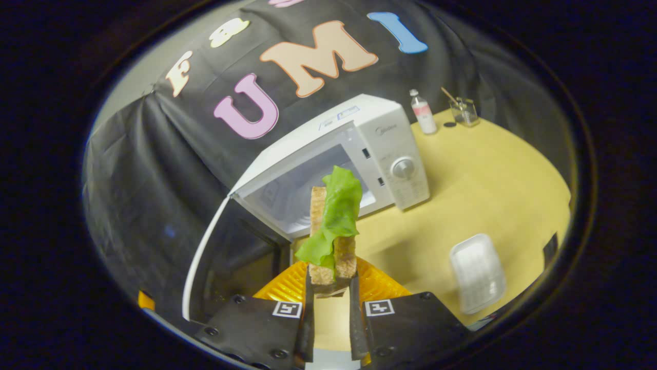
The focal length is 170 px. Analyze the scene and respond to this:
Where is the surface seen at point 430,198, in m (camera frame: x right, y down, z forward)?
(0.238, 0.027, 0.336)

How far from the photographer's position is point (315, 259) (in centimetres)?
10.0

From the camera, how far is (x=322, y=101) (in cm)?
52.0

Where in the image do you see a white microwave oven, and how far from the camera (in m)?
[380, 139], 0.229 m

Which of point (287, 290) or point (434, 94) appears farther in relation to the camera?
point (434, 94)

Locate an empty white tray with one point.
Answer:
[477,272]

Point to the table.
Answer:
(487, 185)

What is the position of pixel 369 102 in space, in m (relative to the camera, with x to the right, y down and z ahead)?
(0.084, -0.206, 0.295)

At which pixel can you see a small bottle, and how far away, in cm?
(423, 112), 41.3 cm

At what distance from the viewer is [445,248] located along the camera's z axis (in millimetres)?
235

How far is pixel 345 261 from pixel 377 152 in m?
0.199

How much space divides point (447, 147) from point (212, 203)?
106.4 centimetres

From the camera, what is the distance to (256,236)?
13.29 inches

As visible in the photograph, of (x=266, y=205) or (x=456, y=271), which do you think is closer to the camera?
(x=456, y=271)

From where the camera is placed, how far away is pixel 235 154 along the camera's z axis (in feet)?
2.201

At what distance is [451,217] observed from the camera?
0.272 m

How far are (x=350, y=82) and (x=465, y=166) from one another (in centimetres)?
48.2

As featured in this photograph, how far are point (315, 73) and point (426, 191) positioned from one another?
0.547m

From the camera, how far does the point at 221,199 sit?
0.732 meters

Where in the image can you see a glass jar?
(464, 111)

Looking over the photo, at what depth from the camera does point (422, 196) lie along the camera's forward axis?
31.8 cm

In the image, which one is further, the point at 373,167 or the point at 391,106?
the point at 373,167
